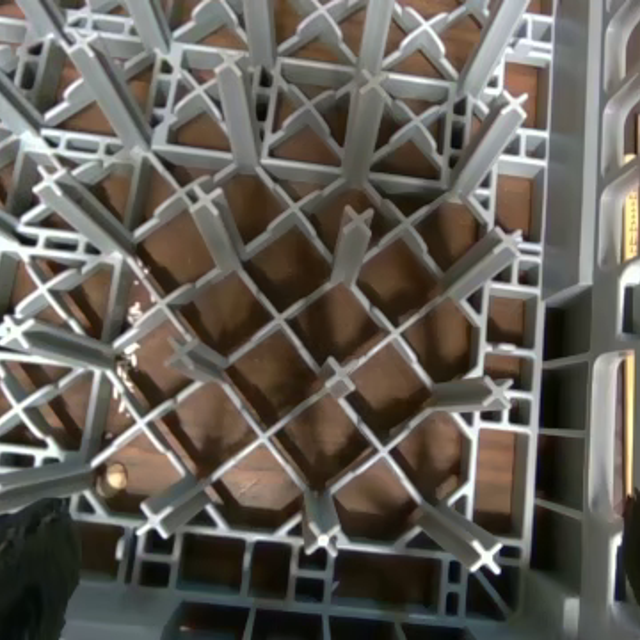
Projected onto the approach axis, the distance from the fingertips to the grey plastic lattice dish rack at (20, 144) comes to 8.4 inches.
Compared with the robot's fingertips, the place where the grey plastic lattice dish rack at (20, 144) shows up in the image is higher.
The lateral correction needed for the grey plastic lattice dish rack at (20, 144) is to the left.
